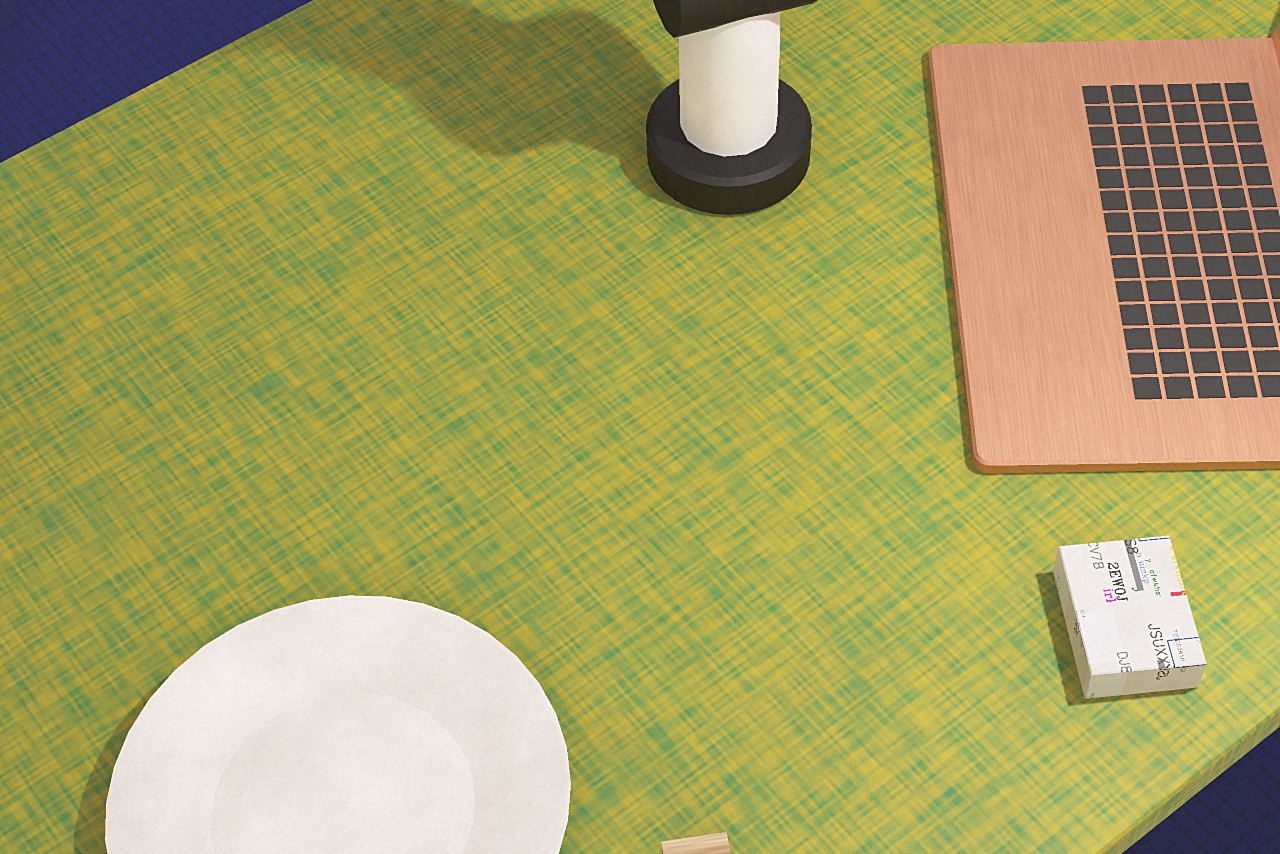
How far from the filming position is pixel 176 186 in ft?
4.762

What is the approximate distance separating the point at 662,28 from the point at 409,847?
2.094 ft

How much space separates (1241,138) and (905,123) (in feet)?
0.720

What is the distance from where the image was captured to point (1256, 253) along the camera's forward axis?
137.6 centimetres

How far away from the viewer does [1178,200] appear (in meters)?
1.403

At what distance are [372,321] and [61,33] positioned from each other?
4.936 feet

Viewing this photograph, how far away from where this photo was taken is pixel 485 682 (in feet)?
3.950

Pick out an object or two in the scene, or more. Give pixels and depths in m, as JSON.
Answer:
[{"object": "laptop", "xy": [1114, 250], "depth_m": 1.379}]

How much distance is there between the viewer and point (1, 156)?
2.591 meters

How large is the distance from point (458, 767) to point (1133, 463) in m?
0.433

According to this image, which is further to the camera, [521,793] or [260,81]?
[260,81]

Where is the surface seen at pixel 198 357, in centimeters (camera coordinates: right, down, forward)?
(-27.6, -4.3, 136.5)

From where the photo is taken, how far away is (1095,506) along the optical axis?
128.0 centimetres

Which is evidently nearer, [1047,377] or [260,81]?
[1047,377]

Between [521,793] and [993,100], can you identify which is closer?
[521,793]

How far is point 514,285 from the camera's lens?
1393 millimetres

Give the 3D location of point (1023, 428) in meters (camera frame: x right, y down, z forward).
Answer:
(0.228, 0.001, 1.300)

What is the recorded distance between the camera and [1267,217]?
1392 millimetres
